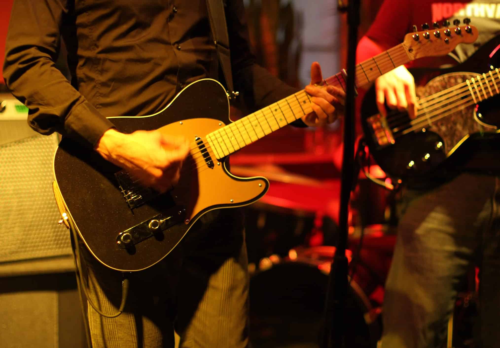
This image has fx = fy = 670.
- the black electric guitar located at (204, 172) depth from viewpoint: 1.4 m
- estimated depth of the guitar bridge located at (134, 190): 1.4 m
- the guitar neck located at (296, 105) camera depth: 1.5 m
- point (459, 0)/point (225, 292) farther from lens: point (459, 0)
- point (174, 266) range from camera: 1.4 m
- estimated depth of point (26, 249): 1.6 m
